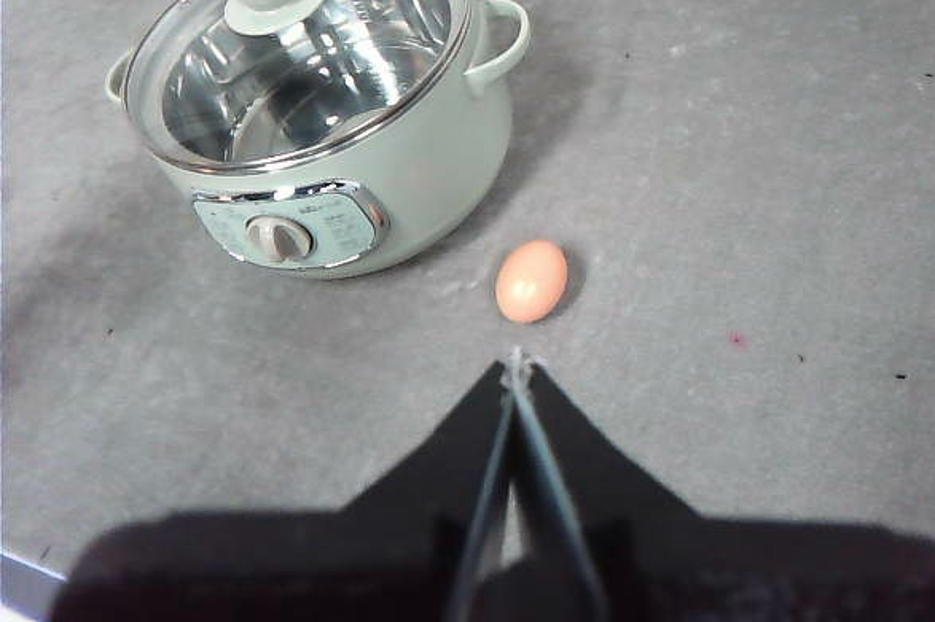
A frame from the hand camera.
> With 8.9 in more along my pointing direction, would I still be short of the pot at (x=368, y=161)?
yes
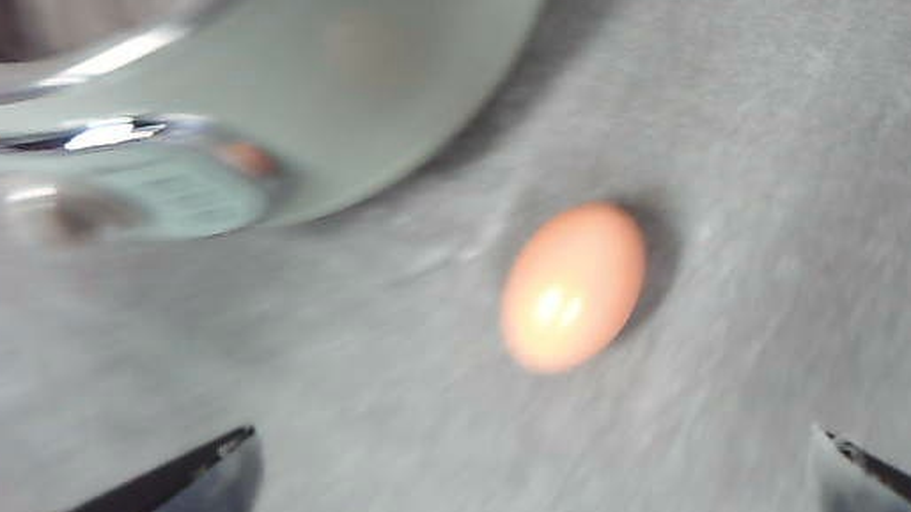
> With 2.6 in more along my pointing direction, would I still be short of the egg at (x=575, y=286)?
yes
